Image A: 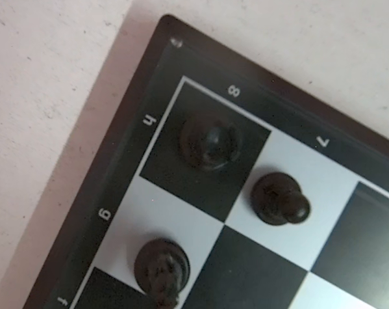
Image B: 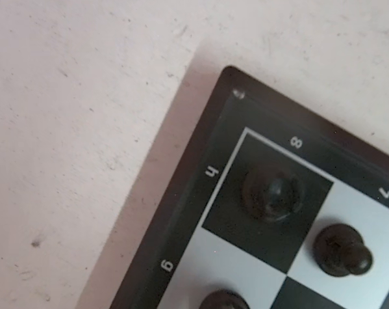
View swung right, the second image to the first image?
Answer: Yes.
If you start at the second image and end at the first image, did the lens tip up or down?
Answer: Down.
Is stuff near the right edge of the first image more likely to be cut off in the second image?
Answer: Yes.
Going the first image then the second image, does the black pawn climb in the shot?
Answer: No.
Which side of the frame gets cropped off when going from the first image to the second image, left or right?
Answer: Right.
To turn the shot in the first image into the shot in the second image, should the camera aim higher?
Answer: Yes.
